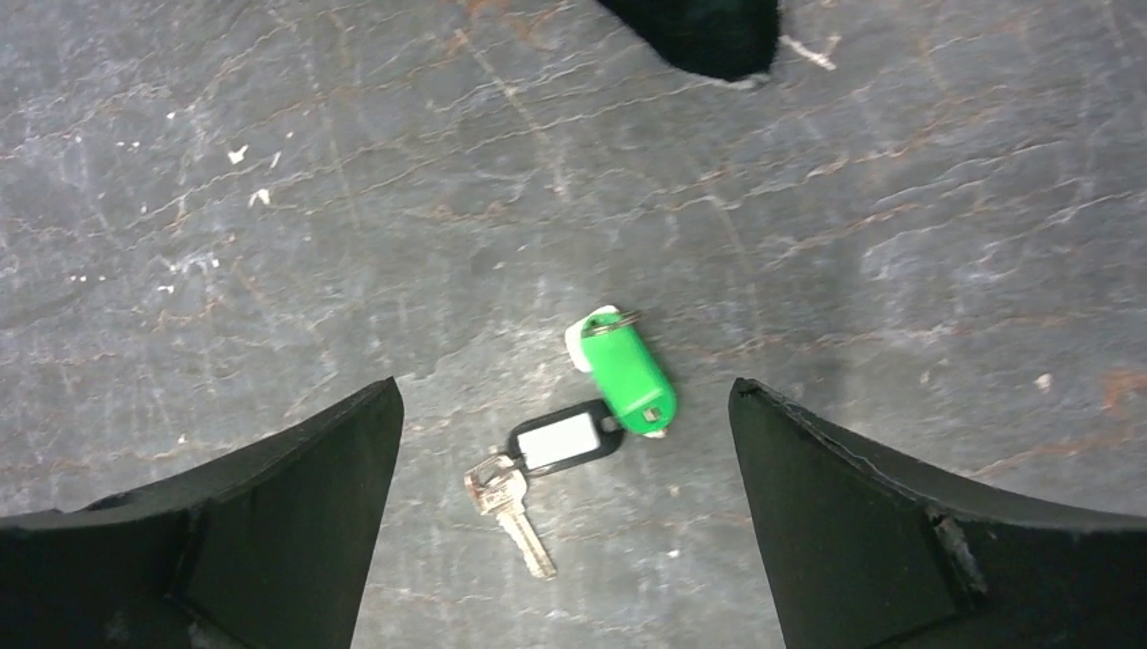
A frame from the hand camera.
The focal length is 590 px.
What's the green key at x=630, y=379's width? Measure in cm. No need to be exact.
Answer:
2 cm.
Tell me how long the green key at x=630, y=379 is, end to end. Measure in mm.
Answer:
49 mm.
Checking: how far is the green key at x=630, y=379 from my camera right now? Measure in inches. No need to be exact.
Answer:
8 in.
